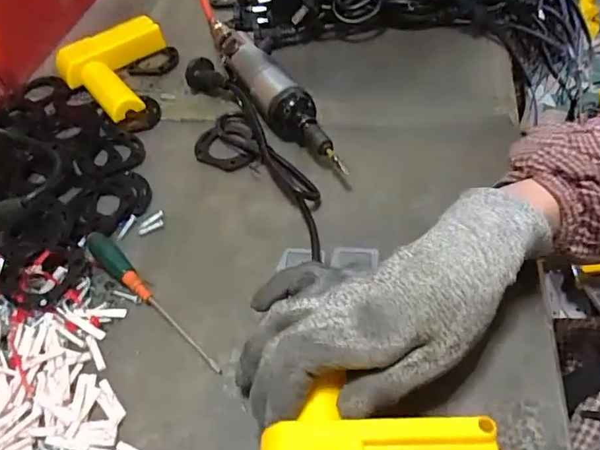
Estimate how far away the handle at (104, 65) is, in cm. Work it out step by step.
Edges: (60, 76), (162, 33)
True span parallel to the image plane ≈ 11.8 cm
Span in pixels = √((162 - 60)² + (76 - 33)²) = 111 px
Focal length ≈ 500 px
Distance from the camera = focal length × true span / span in pixels = 500 × 11.8 / 111 = 53.2 cm
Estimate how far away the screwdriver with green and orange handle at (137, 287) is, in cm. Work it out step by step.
Edges: (98, 233), (216, 373)
True span parallel to the image plane ≈ 12.8 cm
Span in pixels = √((216 - 98)² + (373 - 233)²) = 183 px
Distance from the camera = focal length × true span / span in pixels = 500 × 12.8 / 183 = 35.0 cm
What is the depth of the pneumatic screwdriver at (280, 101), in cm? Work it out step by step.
Edges: (213, 36), (346, 170)
True span parallel to the image plane ≈ 17.9 cm
Span in pixels = √((346 - 213)² + (170 - 36)²) = 189 px
Distance from the camera = focal length × true span / span in pixels = 500 × 17.9 / 189 = 47.4 cm
